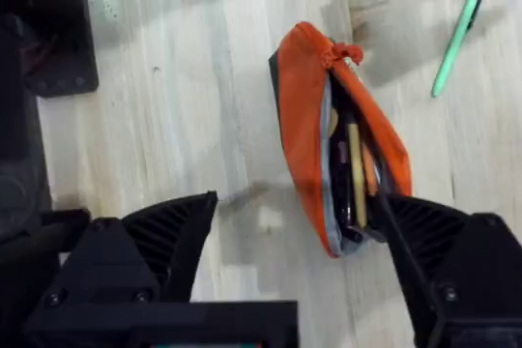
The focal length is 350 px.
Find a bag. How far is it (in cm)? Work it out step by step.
Location: (343, 149)
Endpoints: (294, 26), (378, 240)
Apparent size = √((378 - 294)² + (240 - 26)²) = 230 px
Actual size ≈ 22.5 cm
Distance from the camera = focal length × actual size / apparent size = 350 × 22.5 / 230 = 34.2 cm
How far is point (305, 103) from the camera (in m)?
0.326
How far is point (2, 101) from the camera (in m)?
0.384
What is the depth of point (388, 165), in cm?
30.9
